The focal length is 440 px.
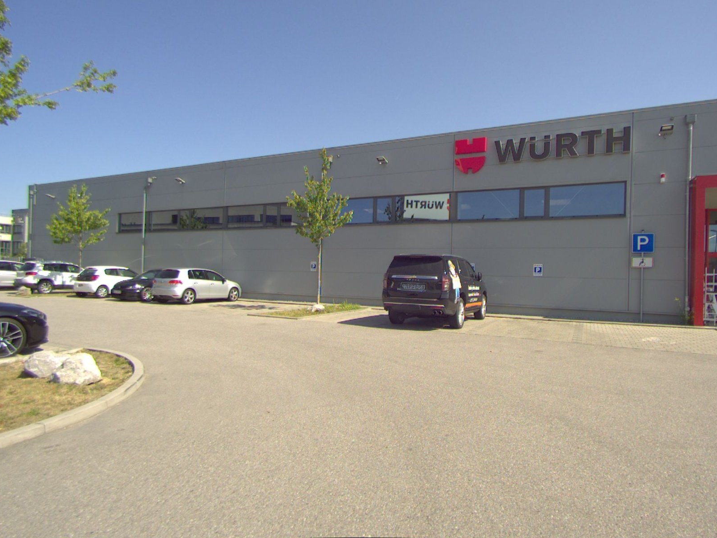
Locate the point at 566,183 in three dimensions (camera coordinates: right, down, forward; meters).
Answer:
(7.31, -2.91, 15.48)

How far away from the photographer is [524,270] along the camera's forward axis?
627 inches

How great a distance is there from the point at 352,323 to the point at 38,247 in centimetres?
2861

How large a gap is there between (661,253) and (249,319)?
1300 cm

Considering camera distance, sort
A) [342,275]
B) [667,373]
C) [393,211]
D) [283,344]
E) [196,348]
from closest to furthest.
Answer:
1. [667,373]
2. [196,348]
3. [283,344]
4. [342,275]
5. [393,211]

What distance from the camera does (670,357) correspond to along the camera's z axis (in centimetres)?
782

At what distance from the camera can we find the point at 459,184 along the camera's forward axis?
17.1 m

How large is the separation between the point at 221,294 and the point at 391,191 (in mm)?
8840

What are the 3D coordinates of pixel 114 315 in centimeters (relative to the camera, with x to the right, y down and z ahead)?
(-707, 129, 1285)

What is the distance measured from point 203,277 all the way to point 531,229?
1344 cm

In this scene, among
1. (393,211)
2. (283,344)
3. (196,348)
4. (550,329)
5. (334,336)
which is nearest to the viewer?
(196,348)

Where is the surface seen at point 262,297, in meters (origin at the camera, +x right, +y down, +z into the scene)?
(-4.51, 1.27, 20.89)

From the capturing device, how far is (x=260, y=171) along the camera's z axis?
21616 mm

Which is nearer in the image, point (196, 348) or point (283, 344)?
point (196, 348)

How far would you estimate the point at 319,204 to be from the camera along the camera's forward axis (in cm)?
1571

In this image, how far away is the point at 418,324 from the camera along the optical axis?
38.2 feet

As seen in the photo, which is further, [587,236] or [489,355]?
[587,236]

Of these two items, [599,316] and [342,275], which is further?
[342,275]

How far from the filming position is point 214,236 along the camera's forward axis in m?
22.9

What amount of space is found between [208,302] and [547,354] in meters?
13.5

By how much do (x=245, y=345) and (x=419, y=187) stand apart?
1137 centimetres

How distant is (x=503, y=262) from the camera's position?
16259 mm

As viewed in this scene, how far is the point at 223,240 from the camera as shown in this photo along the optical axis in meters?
22.6
